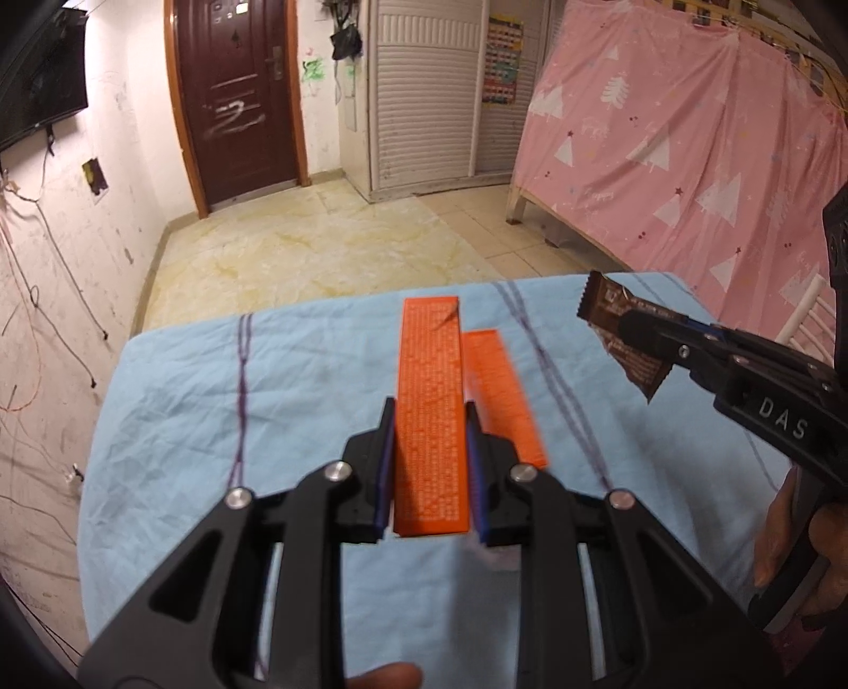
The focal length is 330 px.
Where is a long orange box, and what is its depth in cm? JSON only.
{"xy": [431, 467], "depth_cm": 9.6}
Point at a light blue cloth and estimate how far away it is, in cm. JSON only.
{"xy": [425, 601], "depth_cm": 11.3}
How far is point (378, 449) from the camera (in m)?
0.09
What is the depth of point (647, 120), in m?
0.92
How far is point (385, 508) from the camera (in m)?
0.08
